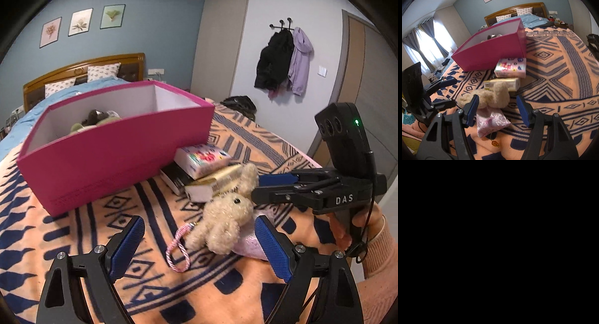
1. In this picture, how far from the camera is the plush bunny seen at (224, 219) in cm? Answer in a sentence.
I'd estimate 14 cm.
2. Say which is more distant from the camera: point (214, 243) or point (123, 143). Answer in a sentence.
I'd go with point (123, 143).
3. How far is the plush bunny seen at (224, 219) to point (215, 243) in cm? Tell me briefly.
Around 3 cm, point to point.
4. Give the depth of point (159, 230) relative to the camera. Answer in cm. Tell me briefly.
About 17 cm.
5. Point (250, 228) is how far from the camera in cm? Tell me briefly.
16 cm.
